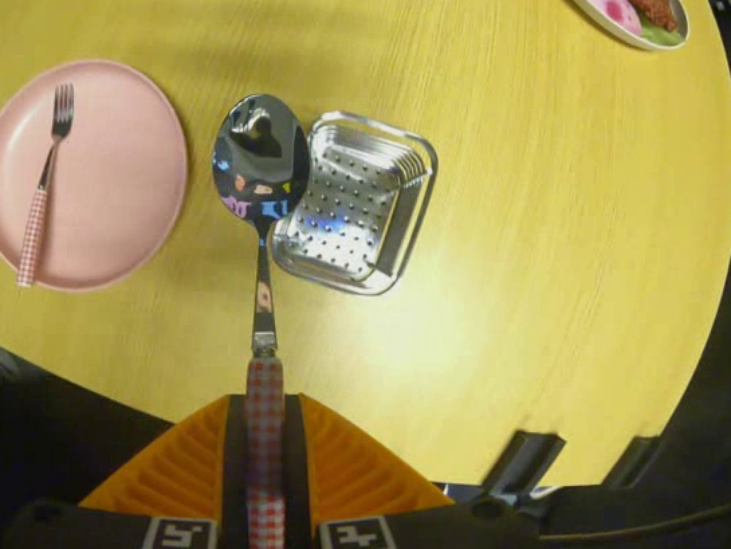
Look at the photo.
For this image, is the pink plate at (x=125, y=191) less than 70 centimeters away from the camera? Write 1 for yes and 0 for no.
1
Can you tell how far the fork at (x=39, y=200) is from the camera? [cm]
28.7
Distance of the yellow wooden table at (x=542, y=176) from the lens? [cm]
34.3
how far the pink plate at (x=125, y=191) from the fork at (x=39, y=200)
[cm]
8.1
delta depth the point at (x=310, y=195) vs the point at (x=166, y=466)? [cm]
22.2
Estimate how far from the lens the point at (x=605, y=53) is. [cm]
34.1
The yellow wooden table at (x=542, y=176) to the point at (x=166, y=466), how far? [cm]
35.1
